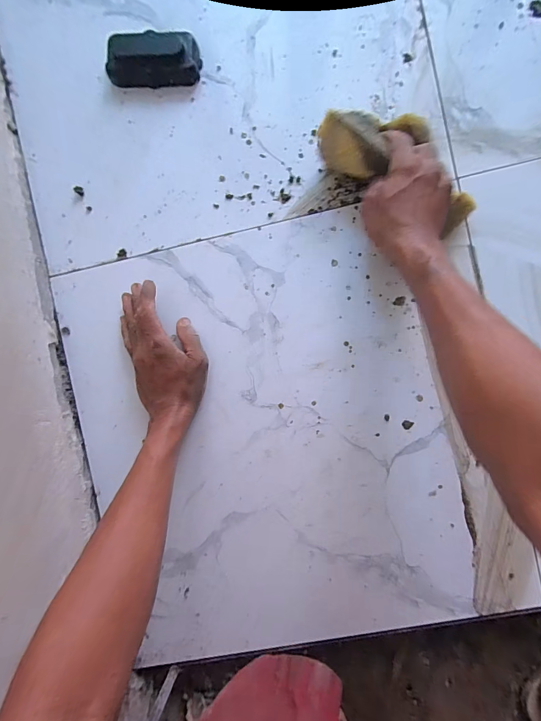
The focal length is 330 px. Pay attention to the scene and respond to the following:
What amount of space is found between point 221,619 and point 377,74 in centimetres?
67.2

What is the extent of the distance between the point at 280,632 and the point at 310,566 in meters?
0.086

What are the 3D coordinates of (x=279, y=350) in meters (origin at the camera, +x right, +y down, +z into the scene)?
(0.010, -0.012, 0.399)

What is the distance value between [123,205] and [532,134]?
477 mm

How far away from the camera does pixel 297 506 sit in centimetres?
40.3

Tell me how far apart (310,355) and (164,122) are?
0.331 meters

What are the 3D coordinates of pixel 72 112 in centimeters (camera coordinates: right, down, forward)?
(-24.1, -30.2, 40.8)

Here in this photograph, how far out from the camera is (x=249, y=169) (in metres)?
0.397

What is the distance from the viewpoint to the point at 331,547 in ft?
1.320

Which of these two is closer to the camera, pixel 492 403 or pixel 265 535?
pixel 492 403

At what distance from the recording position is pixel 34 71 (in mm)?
412

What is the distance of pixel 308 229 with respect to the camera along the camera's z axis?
1.288 ft

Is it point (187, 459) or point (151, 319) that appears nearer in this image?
point (151, 319)

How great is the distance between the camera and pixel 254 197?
398 millimetres

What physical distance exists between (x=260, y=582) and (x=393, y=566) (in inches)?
6.33

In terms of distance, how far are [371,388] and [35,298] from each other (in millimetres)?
403

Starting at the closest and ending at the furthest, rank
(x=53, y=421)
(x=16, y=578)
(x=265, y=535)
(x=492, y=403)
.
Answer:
(x=492, y=403)
(x=16, y=578)
(x=53, y=421)
(x=265, y=535)

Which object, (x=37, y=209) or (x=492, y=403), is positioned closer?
(x=492, y=403)

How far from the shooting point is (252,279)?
399 millimetres

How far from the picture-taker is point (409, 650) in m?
0.446

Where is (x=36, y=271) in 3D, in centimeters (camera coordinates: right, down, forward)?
(-27.6, -10.4, 39.4)

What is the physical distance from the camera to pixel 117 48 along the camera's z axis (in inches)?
15.01

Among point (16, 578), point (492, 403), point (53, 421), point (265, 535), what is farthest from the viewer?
point (265, 535)
